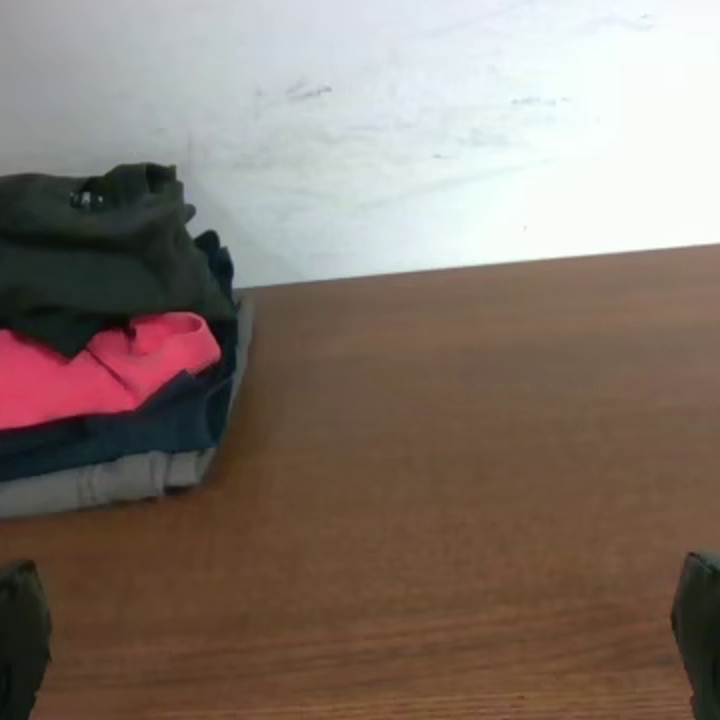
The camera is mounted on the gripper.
- Left or right in the image: which way should the black garment @ x=47, y=257 be moved to line up with the gripper?
- right
- Going from the cloth @ x=1, y=383 to the black garment @ x=47, y=257, what are the camera-frame left/right, up/down and forward/back distances?
- 1.6cm to the right, 7.3cm up, 2.0cm forward
